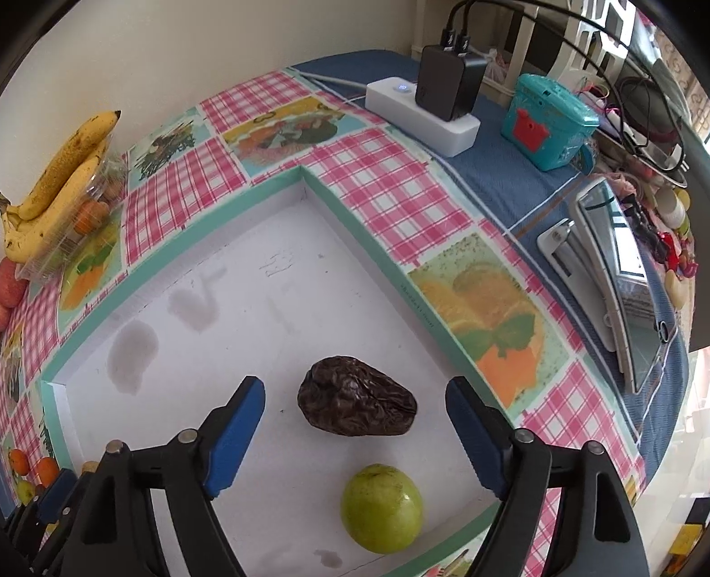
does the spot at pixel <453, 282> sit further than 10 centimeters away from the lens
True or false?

true

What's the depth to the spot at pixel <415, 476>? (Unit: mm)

approx. 120 millimeters

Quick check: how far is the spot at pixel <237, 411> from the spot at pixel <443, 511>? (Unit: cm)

approx. 12.5 centimeters

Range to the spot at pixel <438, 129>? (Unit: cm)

approx. 20.5 centimeters

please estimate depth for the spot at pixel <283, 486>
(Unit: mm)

approx. 118 millimeters

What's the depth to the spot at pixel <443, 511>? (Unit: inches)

approx. 4.4 inches

